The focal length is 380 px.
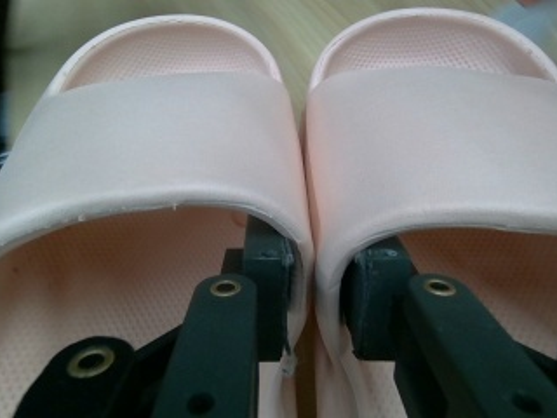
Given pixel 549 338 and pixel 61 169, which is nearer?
pixel 61 169

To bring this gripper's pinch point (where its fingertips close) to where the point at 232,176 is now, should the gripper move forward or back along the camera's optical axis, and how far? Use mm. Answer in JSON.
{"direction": "back", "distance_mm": 30}

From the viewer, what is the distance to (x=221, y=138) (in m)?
0.09

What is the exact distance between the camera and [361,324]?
3.01 inches

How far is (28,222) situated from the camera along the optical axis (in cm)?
7.2

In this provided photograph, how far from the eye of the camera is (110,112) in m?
0.10

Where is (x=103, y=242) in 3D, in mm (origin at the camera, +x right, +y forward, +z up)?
(-72, 156, -14)

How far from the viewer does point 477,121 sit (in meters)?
0.09

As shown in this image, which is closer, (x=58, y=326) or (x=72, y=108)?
(x=72, y=108)

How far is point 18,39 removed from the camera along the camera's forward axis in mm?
317

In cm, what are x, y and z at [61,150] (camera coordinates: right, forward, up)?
(-4.9, 8.6, 1.3)

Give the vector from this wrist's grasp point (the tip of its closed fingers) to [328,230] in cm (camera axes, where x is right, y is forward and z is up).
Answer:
(0.2, -2.8, 0.2)

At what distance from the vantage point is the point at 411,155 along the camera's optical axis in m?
0.08

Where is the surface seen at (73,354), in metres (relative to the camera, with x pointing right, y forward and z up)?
(-0.030, 0.055, -0.021)

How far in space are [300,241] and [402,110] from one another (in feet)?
0.14

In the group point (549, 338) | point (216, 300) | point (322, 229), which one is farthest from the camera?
point (549, 338)

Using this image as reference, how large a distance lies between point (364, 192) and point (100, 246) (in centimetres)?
11.9

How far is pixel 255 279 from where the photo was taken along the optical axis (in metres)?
0.08

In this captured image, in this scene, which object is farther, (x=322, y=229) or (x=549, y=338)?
(x=549, y=338)

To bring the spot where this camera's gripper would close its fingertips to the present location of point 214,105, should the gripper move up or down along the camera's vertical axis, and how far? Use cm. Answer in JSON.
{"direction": "up", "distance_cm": 3.4}

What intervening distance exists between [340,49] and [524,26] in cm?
15.2

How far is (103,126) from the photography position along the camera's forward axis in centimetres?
9.1

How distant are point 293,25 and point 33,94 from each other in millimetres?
198

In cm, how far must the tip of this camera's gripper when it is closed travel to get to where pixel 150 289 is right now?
8.0

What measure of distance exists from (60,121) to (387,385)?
0.361ft

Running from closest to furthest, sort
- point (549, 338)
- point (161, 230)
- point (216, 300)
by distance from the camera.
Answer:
point (216, 300) < point (549, 338) < point (161, 230)

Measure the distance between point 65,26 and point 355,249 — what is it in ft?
1.14
